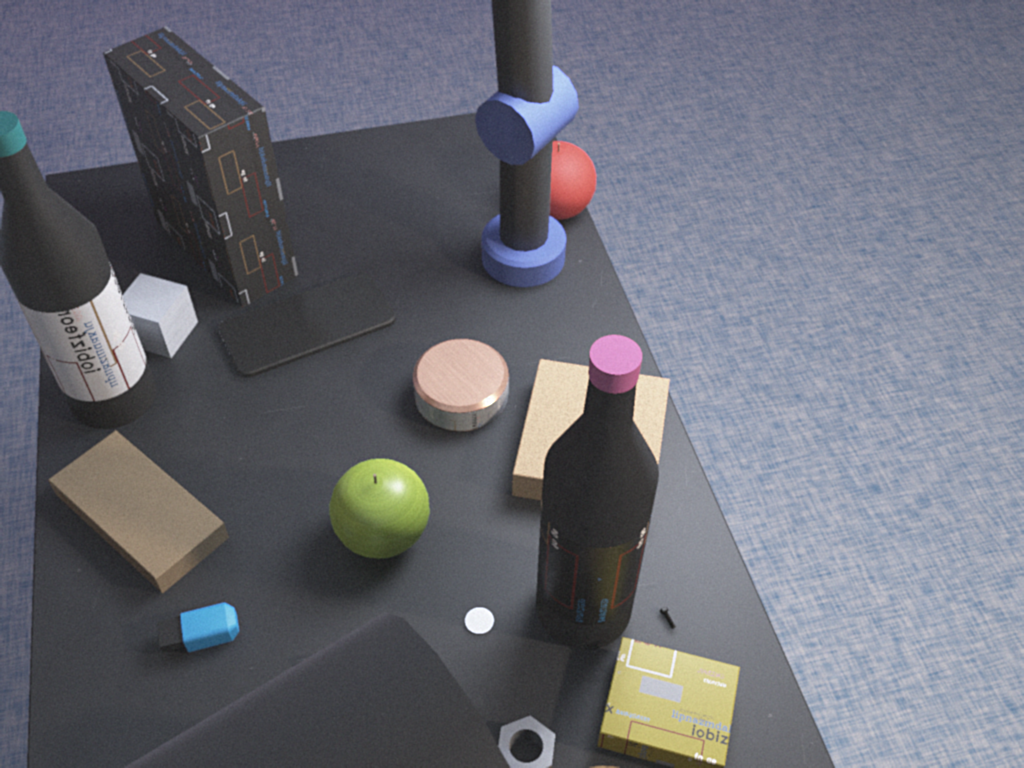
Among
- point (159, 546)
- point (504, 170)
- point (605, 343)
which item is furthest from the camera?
point (504, 170)

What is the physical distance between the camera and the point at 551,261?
3.479 feet

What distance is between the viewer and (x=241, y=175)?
37.62 inches

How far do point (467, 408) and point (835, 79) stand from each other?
81.82 inches

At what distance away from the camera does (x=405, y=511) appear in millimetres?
837

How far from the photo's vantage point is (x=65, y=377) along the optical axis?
91.0 centimetres

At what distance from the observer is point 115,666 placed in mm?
819

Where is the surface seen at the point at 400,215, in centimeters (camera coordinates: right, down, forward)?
(-11.8, -17.8, 114.5)

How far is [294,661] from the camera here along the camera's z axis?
823 millimetres

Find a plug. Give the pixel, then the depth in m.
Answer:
(198, 628), 0.818 m

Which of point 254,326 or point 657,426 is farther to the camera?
point 254,326

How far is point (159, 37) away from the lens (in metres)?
0.992

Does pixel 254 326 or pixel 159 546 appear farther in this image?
pixel 254 326

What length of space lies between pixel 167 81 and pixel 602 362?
545 mm

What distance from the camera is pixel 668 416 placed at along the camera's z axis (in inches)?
38.46

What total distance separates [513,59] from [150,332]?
0.411 meters

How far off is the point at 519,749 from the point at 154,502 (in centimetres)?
35.6

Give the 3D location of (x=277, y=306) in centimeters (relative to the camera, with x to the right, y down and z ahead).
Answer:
(-22.7, -7.5, 104.7)
